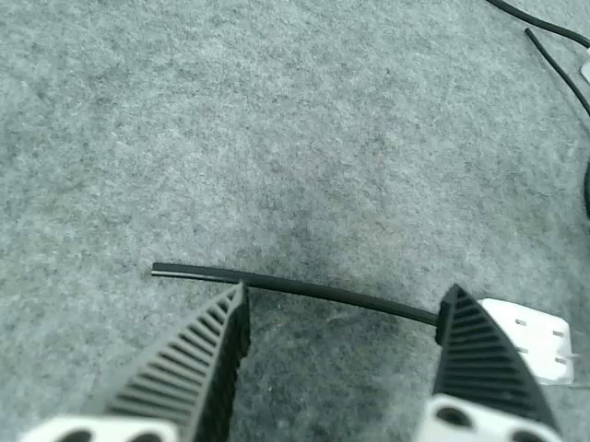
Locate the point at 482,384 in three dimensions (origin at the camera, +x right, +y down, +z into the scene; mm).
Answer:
(40, 35, 89)

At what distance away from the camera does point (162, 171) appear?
0.17 metres

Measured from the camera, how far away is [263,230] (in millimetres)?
176

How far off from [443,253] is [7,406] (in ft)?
0.60

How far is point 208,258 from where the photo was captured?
0.16m

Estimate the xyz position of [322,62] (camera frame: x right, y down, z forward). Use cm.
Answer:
(1.6, -8.6, 22.3)

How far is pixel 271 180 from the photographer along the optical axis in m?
0.19

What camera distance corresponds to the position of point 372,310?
7.07 inches

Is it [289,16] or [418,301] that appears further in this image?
[289,16]

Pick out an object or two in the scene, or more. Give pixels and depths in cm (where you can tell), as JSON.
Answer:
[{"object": "outlet block", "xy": [540, 339], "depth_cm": 18.1}, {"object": "cord", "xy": [295, 286]}]

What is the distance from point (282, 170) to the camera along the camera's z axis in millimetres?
190

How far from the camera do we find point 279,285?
16.9 cm

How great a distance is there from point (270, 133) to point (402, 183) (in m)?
0.07

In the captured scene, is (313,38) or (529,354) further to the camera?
(313,38)

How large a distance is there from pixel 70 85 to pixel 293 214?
0.346 ft

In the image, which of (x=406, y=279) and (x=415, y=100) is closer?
(x=406, y=279)

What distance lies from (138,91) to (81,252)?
0.242ft

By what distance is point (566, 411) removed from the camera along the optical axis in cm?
19.6
